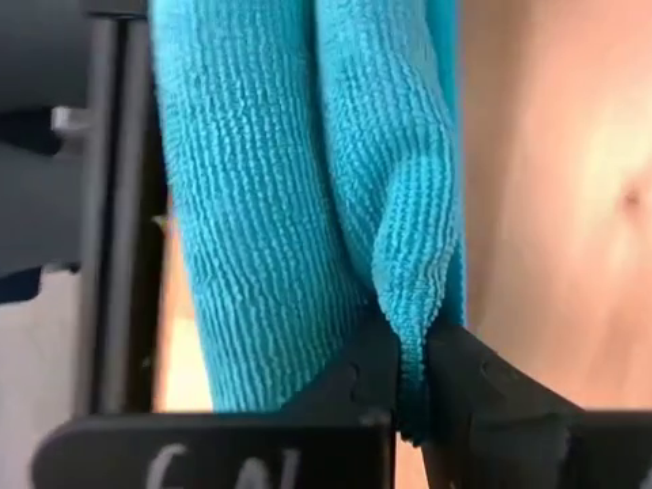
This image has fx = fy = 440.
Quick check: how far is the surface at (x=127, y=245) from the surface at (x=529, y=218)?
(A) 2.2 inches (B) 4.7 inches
(B) 4.7 inches
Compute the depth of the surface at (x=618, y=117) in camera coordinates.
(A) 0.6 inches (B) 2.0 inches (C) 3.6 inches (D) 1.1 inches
(C) 3.6 inches
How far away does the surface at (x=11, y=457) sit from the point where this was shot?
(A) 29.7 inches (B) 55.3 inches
(B) 55.3 inches
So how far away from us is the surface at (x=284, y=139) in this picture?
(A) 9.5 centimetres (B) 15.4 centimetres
(A) 9.5 centimetres
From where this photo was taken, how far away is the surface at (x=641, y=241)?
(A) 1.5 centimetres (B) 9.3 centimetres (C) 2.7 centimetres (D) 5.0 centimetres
(B) 9.3 centimetres
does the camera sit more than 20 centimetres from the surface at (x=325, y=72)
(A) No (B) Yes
(A) No
